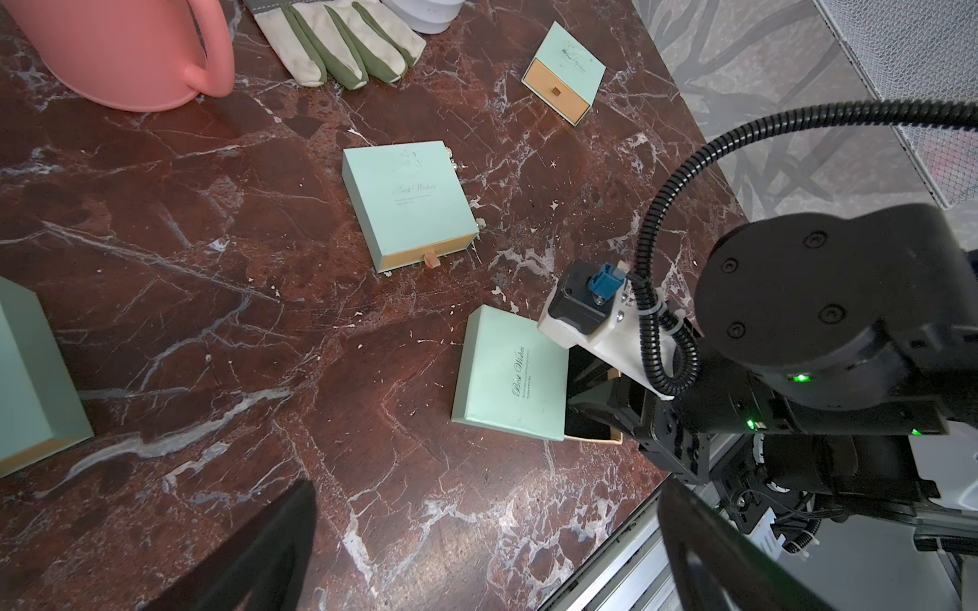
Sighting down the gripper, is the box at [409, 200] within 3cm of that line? no
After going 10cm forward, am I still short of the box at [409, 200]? yes
